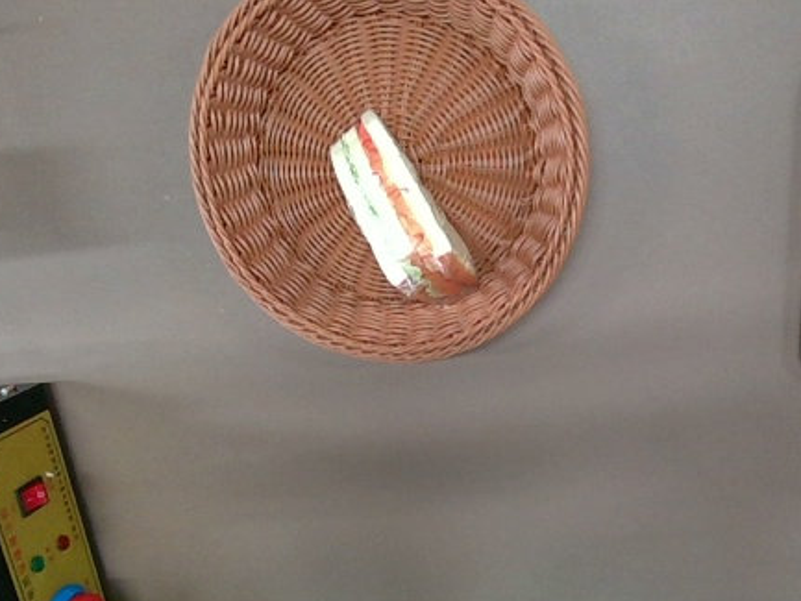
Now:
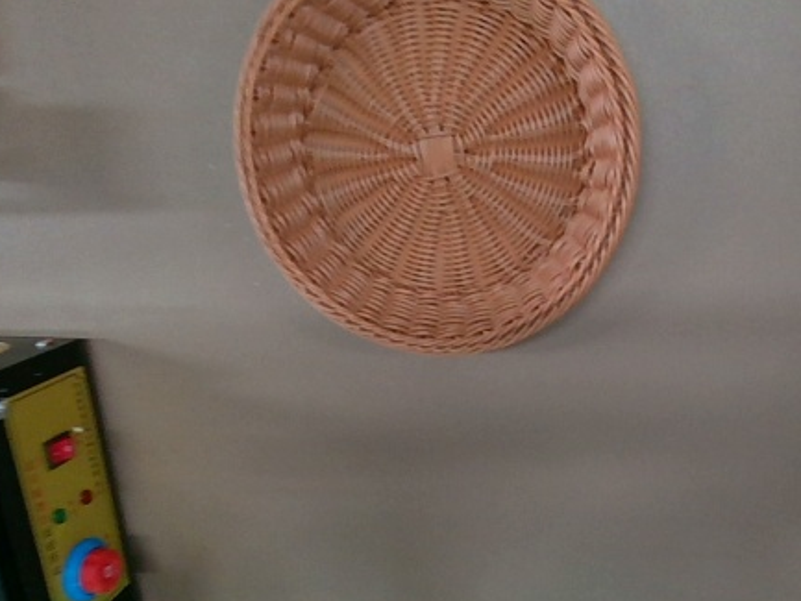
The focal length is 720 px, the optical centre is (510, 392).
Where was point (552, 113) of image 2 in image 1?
[500, 118]
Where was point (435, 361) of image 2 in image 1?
[407, 370]
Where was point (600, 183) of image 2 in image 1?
[552, 181]
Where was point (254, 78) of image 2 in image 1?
[205, 105]
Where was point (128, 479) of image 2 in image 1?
[104, 522]
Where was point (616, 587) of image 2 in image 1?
[606, 576]
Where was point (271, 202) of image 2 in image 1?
[231, 226]
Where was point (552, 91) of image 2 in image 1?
[498, 97]
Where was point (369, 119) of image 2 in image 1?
[321, 137]
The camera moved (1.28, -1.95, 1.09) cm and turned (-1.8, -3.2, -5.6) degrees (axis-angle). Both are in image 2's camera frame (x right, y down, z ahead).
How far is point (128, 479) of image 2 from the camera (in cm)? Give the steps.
In image 1: (104, 522)
Lens distortion: small
Without the rotation = (104, 522) rotated by (1.8, 3.2, 5.6) degrees = (148, 458)
Disparity in y = 458 - 479 = -21 px
Pixels from centre = 458 - 392 = 66 px
Depth = (focal length * move down - pixels from centre * move ahead) / disparity = (720 * (-1.95) - 66 * 1.09) / (-21) = (-1404 - 71.94) / (-21) = -1475.94 / (-21) = 70.3 cm
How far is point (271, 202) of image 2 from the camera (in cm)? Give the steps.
In image 1: (231, 226)
Lens distortion: small
Without the rotation = (231, 226) rotated by (1.8, 3.2, 5.6) degrees = (292, 181)
Disparity in x = 292 - 271 = 21 px
Pixels from centre = 292 - 510 = -218 px
Depth = (focal length * move right - pixels from centre * move ahead) / disparity = (720 * 1.28 - (-218) * 1.09) / 21 = (921.6 - (-237.62)) / 21 = 1159.22 / 21 = 55.2 cm
